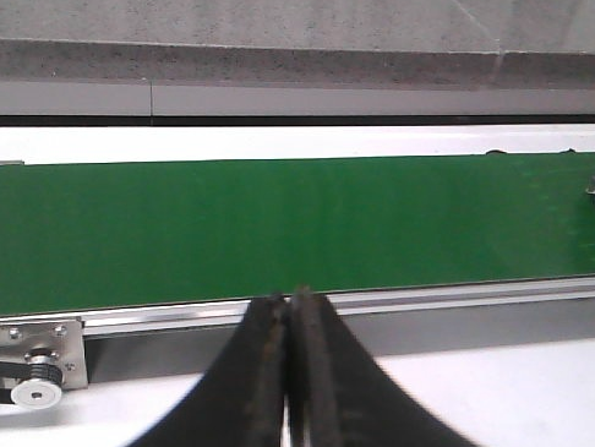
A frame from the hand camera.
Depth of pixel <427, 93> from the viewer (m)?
0.677 m.
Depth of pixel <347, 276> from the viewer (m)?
0.403 m.
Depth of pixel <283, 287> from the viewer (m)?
0.390 m.
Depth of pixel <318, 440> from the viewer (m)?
0.078 m.
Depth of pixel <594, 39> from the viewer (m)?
0.700 m.
